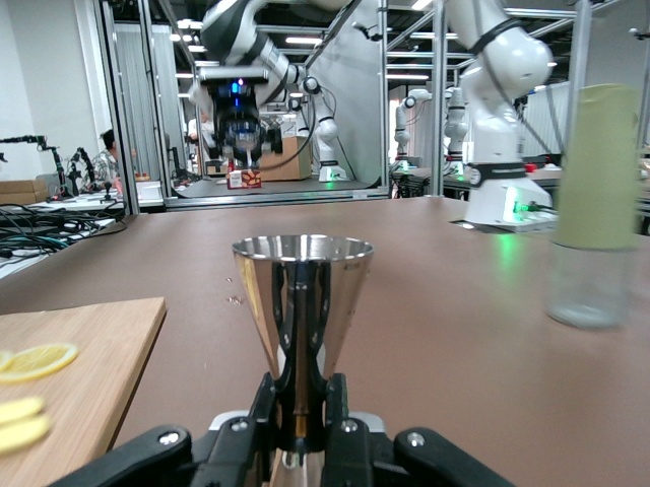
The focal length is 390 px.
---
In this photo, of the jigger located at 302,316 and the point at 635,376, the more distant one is the point at 635,376.
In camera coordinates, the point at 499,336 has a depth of 0.389 metres.
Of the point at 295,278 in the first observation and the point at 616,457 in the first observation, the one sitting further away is the point at 616,457 in the first observation.
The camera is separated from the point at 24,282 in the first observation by 0.634 metres.
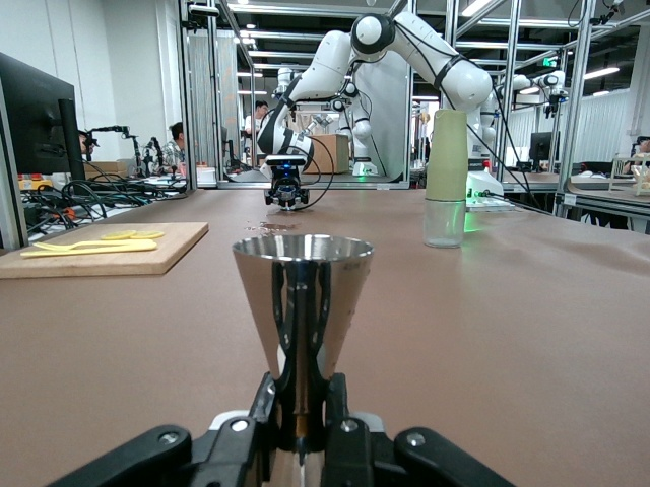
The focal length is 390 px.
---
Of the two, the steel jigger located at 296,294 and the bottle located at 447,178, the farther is the bottle.
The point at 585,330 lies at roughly 0.362 metres from the camera.
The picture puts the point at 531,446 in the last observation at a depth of 0.214 metres.
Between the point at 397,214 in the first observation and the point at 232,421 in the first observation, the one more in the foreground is the point at 232,421 in the first observation.
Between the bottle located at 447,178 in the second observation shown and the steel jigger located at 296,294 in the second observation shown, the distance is 0.620 metres.
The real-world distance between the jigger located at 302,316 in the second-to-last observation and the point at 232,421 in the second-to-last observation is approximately 0.044 metres.
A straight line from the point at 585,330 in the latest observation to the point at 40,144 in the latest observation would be 1.346 metres long.
